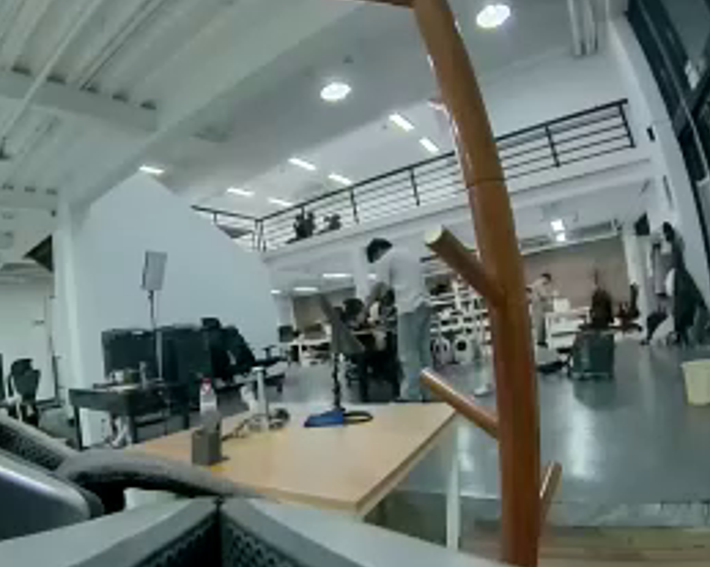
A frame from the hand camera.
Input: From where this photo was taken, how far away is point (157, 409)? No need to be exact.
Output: The z-distance from the camera to point (157, 409) is 2.7 metres.
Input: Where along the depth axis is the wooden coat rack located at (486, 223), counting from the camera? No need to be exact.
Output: In camera coordinates, the wooden coat rack located at (486, 223) has a depth of 0.3 metres.
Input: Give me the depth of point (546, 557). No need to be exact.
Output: Measured from the camera, point (546, 557) is 1.4 metres away.
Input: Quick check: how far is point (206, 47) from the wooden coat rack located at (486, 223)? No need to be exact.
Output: In the real scene, point (206, 47) and the wooden coat rack located at (486, 223) are separated by 2.6 metres, point to point.
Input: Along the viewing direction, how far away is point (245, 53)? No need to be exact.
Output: The image puts point (245, 53) at a depth of 2.3 metres.
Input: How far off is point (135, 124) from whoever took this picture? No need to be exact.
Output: From the lens, point (135, 124) is about 2.6 metres away.
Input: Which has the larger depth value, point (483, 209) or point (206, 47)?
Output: As for point (483, 209) and point (206, 47), the farther away is point (206, 47).
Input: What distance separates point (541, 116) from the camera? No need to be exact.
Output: Seen from the camera, point (541, 116) lies at a depth of 5.9 metres.
